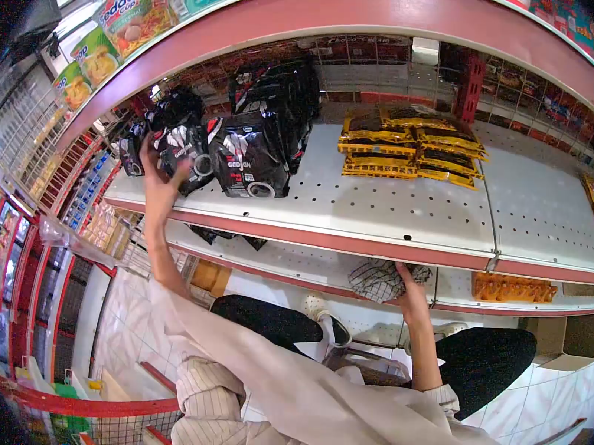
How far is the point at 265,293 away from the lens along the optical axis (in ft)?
2.98

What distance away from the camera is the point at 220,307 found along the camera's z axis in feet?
2.66

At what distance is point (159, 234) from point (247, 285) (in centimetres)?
68.5

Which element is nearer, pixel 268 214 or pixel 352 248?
pixel 352 248

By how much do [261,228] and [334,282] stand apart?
285 millimetres

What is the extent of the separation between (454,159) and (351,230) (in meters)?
0.17

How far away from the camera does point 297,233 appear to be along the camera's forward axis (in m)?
0.29

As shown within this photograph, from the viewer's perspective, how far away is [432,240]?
0.23 metres

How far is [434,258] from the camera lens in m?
0.23

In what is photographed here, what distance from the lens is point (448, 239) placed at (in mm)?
222

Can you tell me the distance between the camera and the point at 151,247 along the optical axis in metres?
0.30

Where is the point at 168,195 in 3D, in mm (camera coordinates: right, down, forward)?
(-199, -43, 311)

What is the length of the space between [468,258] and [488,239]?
0.121 ft

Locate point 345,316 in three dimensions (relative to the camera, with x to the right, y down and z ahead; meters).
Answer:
(0.182, 0.357, 0.799)

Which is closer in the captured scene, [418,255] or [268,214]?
[418,255]

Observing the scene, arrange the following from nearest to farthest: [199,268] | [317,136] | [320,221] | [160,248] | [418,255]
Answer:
[418,255], [320,221], [160,248], [317,136], [199,268]

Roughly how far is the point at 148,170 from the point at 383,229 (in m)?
0.35

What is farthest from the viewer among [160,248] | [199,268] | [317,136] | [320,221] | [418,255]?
[199,268]

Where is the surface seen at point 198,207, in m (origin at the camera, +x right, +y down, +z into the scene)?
(-0.155, -0.025, 0.337)

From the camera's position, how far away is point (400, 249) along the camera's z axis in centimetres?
24.0

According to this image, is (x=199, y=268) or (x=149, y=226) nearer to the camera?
(x=149, y=226)

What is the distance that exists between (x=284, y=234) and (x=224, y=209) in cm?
9.9

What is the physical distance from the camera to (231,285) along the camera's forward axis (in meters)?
0.97
